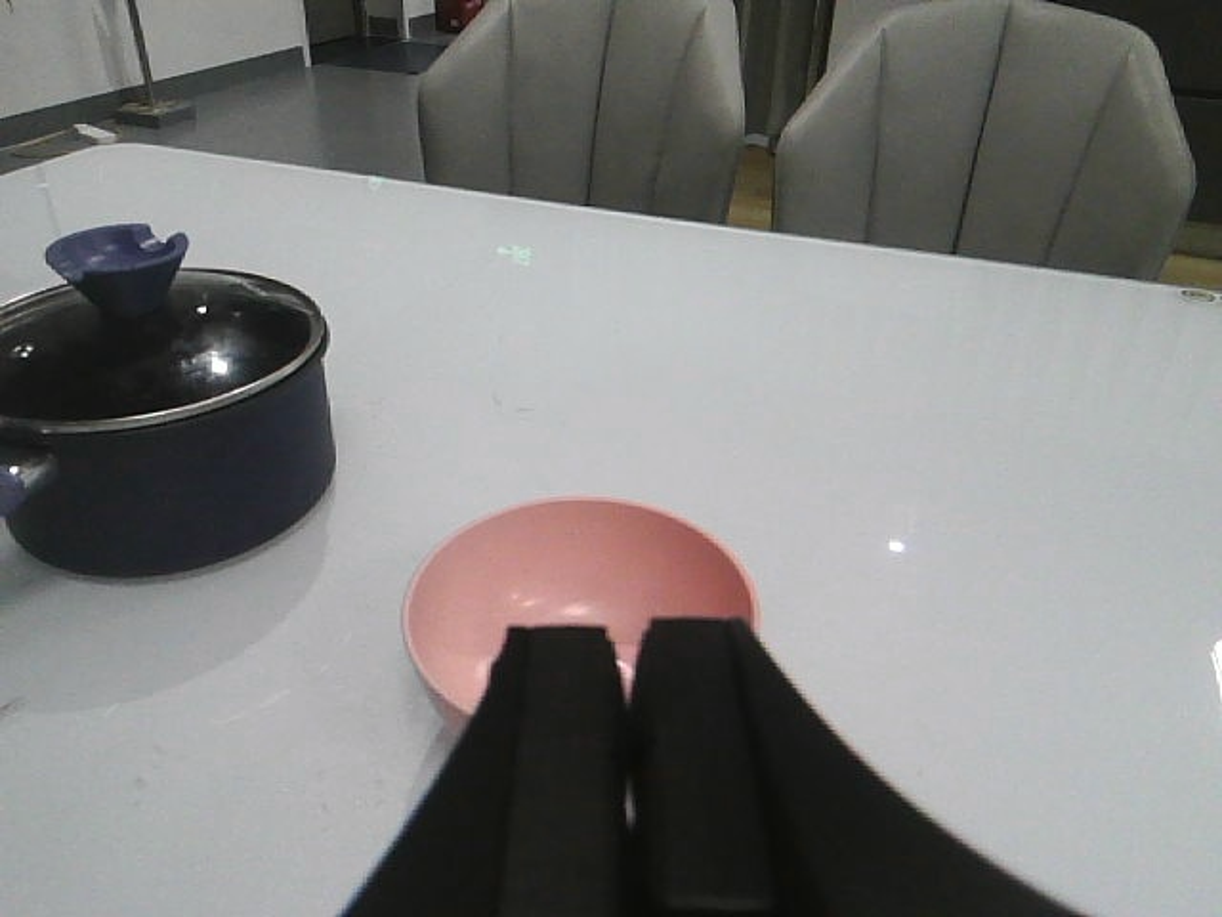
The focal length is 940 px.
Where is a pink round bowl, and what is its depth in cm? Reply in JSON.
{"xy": [613, 564], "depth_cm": 41.8}
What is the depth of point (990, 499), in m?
0.528
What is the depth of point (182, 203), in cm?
91.4
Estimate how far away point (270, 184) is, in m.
0.971
